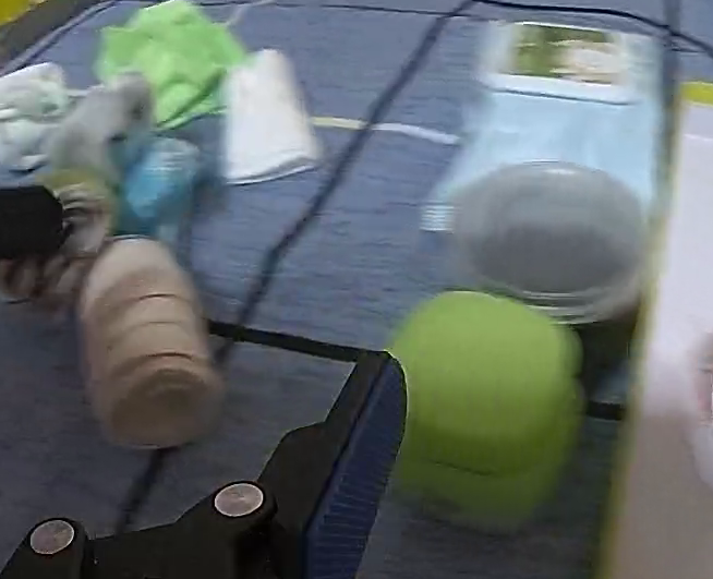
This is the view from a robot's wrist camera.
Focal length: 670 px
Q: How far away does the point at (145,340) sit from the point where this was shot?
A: 8.3 in
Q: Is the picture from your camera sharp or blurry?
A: The picture is blurry, as if the camera was moving.
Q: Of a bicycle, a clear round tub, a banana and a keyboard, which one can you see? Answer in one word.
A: Tub
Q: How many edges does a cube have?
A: Twelve edges
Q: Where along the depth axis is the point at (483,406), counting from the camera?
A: 6.4 in
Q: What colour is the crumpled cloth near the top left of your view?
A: Bright green
